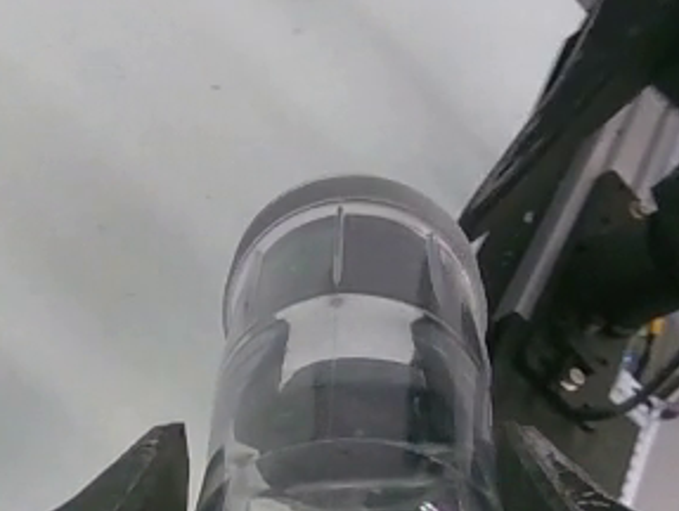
**Between the spot at (x=441, y=417) and the spot at (x=117, y=34), which is further from where the shot was taken? Answer in JSON.**
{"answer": "spot at (x=117, y=34)"}

**Farther one, the spot at (x=320, y=136) or the spot at (x=256, y=502)? Answer in JSON.**
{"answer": "spot at (x=320, y=136)"}

**how far is it the spot at (x=256, y=502) to the spot at (x=117, y=34)
Report lengths in m. Answer in JSON.**
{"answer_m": 0.377}

**Camera-to-spot at (x=360, y=150) range? Report lengths in m. Answer in JSON.**
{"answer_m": 0.523}

**Are the camera and the spot at (x=564, y=237) less than 1 metre apart? Answer in JSON.**
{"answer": true}

**the depth at the spot at (x=318, y=13)? Report lengths in m. Answer in JSON.**
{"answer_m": 0.547}

**Estimate how far the spot at (x=441, y=417) lies from the spot at (x=318, y=13) in the physical scene. Report lengths in m. Answer in JSON.**
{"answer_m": 0.449}

